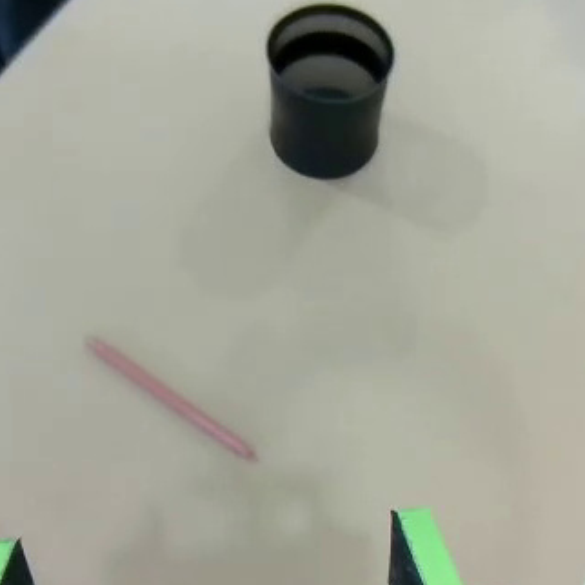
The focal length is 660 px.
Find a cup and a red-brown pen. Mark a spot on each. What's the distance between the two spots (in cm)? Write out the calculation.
Cup: pixel (329, 53), depth: about 42.4 cm
Red-brown pen: pixel (99, 346), depth: about 46.0 cm
Offset across the image: about 26.2 cm
Depth offset = 46.0 - 42.4 = 3.6 cm
Straight-line distance = sqrt(offset across the image^2 + depth offset^2) = sqrt(26.2^2 + 3.6^2) = 26.4 cm
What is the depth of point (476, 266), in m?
0.442
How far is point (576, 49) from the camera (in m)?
0.472
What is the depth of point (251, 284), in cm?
45.9
